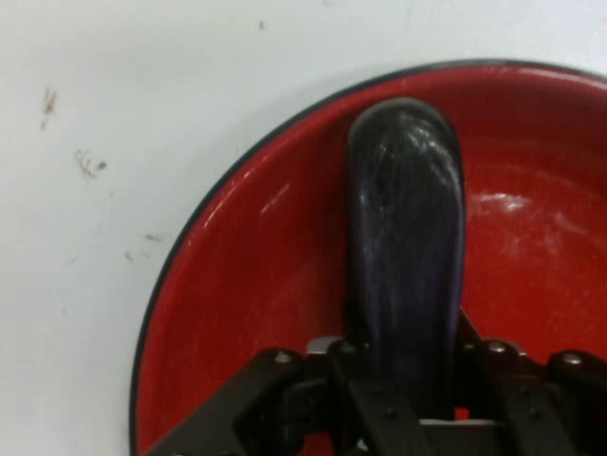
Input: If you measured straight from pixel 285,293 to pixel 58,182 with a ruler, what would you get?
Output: 11.6 cm
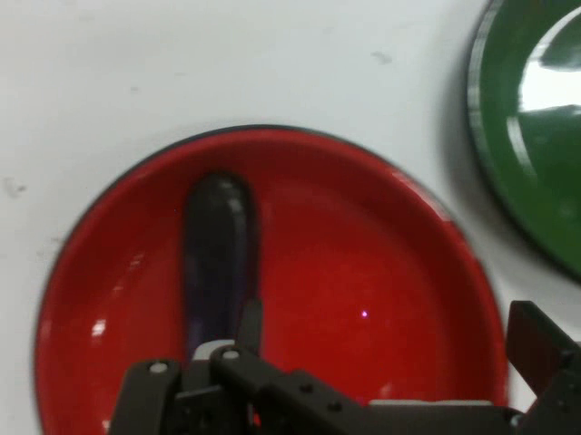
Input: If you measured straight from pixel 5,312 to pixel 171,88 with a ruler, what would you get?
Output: 16.9 cm
